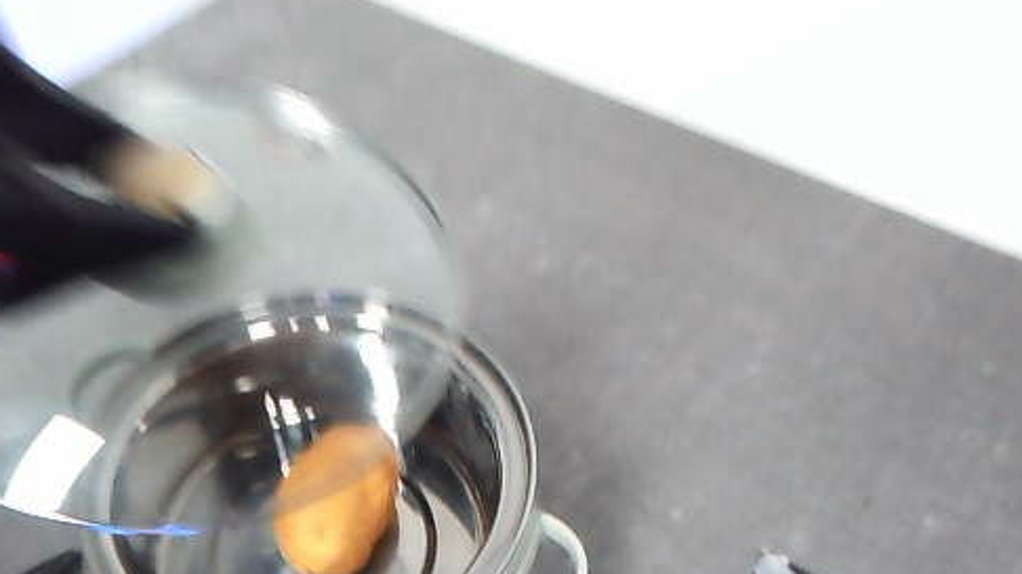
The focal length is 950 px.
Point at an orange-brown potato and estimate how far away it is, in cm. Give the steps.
Position in the image: (339, 488)
Edge pixels: (297, 569), (379, 429)
Span in pixels = √((379 - 297)² + (569 - 429)²) = 162 px
Real span ≈ 9.1 cm
Depth = focal length · real span / span in pixels = 950 · 9.1 / 162 = 53.4 cm
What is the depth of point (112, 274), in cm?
33.5
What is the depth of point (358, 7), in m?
1.020
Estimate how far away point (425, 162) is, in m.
0.851
